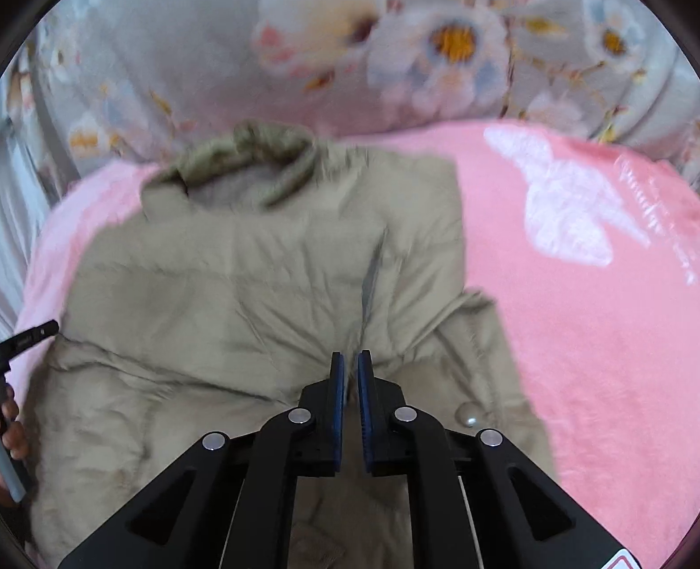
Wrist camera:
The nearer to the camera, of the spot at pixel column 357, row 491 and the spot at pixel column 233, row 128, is the spot at pixel column 357, row 491.
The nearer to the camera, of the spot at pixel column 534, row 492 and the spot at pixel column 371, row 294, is the spot at pixel column 534, row 492.
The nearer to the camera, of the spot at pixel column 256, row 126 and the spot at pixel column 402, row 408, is the spot at pixel column 402, row 408.
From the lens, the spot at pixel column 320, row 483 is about 9 centimetres away.
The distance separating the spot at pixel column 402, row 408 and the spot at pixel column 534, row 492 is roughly 5 centimetres.
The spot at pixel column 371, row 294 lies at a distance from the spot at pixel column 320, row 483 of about 10 centimetres.
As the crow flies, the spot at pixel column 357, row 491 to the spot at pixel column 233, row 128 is 50 centimetres.
